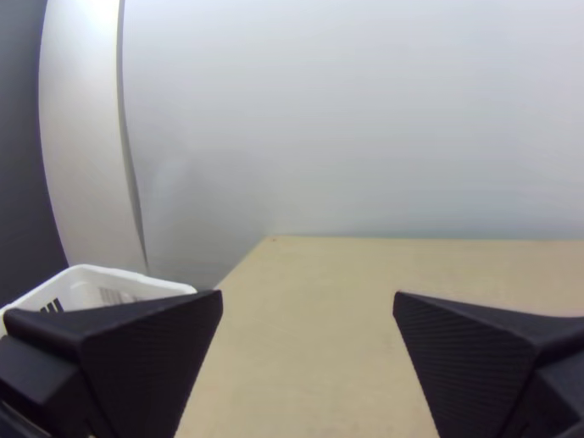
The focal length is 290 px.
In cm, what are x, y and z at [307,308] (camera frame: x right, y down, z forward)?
(1.9, 11.3, 35.5)

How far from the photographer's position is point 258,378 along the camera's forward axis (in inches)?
9.79

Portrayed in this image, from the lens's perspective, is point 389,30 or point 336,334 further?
point 389,30

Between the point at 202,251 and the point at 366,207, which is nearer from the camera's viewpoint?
the point at 366,207

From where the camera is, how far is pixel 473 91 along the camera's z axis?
442 millimetres

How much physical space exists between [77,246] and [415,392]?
1136 mm

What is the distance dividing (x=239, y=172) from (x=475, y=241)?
1.653 ft

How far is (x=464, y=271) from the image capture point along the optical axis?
1.271 ft

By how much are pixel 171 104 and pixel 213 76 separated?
12.7 cm

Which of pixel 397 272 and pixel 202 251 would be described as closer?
pixel 397 272

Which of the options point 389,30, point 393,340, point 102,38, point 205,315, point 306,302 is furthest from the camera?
point 102,38

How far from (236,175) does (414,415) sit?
0.550 meters

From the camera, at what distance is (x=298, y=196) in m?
0.595

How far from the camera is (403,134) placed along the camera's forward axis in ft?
1.667

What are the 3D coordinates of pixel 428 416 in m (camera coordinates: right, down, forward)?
(0.109, 0.160, 0.178)

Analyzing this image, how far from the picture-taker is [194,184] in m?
0.656

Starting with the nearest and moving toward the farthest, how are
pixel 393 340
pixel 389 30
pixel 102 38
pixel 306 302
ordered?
pixel 393 340, pixel 306 302, pixel 389 30, pixel 102 38

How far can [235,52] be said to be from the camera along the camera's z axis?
54.0 cm

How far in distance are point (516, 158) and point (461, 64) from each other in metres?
0.217

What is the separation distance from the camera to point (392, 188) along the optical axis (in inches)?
21.32

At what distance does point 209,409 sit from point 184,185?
0.549 m

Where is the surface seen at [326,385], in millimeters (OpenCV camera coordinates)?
(30, 150, 233)

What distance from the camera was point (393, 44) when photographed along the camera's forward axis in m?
0.460
